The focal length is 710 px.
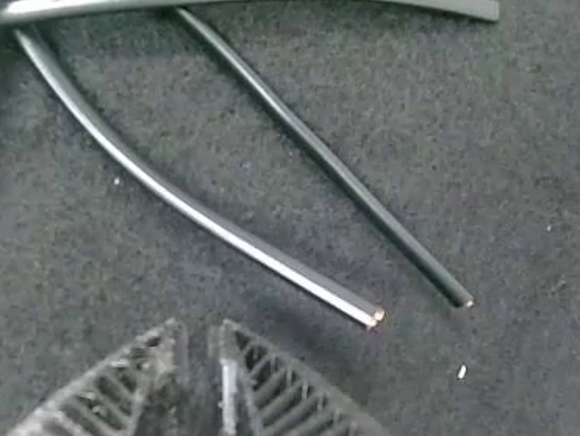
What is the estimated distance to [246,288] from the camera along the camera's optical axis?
0.448 ft

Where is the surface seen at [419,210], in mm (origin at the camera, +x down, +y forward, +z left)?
(-2, 147, -26)

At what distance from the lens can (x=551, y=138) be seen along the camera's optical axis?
157mm

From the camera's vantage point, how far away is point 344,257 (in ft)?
0.47

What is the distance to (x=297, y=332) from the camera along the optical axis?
13.8 centimetres

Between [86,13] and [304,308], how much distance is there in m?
0.07

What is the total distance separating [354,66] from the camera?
0.15 m

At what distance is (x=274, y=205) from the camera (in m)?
0.14

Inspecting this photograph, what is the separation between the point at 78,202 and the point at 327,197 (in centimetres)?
4.8

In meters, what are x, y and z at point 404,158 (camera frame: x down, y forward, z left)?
(-0.012, 0.148, -0.023)

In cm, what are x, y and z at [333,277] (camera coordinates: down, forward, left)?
(1.2, 14.1, -0.9)

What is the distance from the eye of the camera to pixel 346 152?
0.14 m

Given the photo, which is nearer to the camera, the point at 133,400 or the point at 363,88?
the point at 133,400

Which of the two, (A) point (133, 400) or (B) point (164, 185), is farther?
(B) point (164, 185)

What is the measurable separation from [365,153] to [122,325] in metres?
0.06

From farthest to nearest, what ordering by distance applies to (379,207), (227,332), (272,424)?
(379,207) → (227,332) → (272,424)

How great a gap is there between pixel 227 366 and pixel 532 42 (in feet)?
0.32

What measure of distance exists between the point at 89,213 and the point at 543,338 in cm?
9.6

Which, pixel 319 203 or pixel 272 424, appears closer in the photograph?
pixel 272 424

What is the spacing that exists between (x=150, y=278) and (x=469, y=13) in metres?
0.09

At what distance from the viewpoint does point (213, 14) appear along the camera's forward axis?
14.1cm

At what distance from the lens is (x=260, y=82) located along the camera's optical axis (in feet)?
0.46

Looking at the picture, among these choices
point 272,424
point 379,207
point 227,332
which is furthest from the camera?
point 379,207
